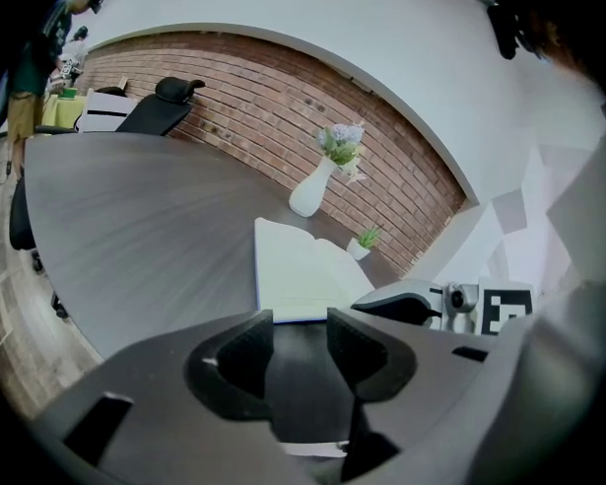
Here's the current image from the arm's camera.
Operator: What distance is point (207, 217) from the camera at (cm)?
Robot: 20.6 cm
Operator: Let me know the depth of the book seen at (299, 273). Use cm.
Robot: 19.2 cm
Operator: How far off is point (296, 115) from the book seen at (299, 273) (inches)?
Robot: 30.8 in
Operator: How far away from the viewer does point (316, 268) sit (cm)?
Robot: 22.2 cm
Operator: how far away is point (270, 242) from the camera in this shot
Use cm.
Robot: 23.4 cm
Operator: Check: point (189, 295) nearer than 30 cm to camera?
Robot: yep
